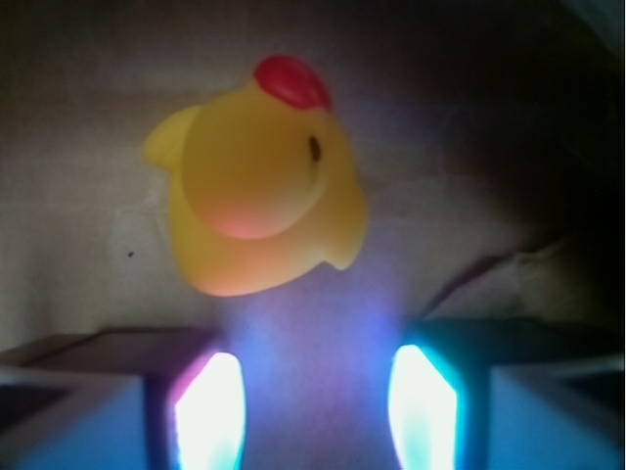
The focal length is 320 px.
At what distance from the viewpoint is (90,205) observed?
0.229 feet

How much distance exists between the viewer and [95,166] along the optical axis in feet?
0.227

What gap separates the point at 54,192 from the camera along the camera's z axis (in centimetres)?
6.9
